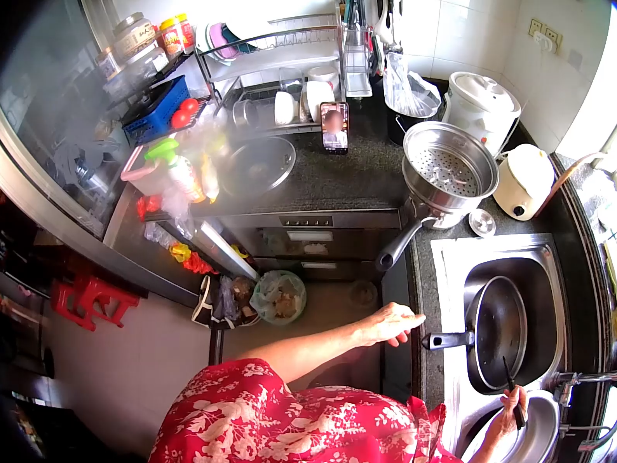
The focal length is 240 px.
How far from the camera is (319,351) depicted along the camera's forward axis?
321mm

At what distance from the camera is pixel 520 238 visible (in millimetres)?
472

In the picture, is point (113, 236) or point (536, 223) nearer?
point (536, 223)

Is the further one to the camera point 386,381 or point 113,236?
point 386,381

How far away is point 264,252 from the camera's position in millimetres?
1076

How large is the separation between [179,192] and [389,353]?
1.119 meters

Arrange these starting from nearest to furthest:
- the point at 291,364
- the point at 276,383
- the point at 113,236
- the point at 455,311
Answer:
the point at 276,383
the point at 291,364
the point at 455,311
the point at 113,236

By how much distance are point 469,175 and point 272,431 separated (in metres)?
0.587

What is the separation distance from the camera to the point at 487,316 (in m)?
0.539

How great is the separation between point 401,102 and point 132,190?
3.063 feet

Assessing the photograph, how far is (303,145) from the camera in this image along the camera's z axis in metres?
0.716

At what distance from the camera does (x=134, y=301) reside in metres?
1.364

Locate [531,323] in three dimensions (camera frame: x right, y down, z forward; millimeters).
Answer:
(675, 286, 443)

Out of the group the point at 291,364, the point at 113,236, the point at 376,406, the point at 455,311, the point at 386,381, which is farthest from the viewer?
the point at 386,381

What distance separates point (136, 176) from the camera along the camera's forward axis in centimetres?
57.4

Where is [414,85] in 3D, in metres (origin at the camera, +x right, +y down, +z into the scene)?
(0.302, -0.436, 0.557)

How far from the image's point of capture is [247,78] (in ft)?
2.591

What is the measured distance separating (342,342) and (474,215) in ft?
1.522

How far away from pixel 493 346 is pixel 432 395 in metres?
0.336

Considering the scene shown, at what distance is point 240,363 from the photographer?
0.245 m

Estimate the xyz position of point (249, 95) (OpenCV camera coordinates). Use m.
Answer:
(-0.250, -0.552, 0.844)

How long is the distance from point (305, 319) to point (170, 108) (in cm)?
128.2
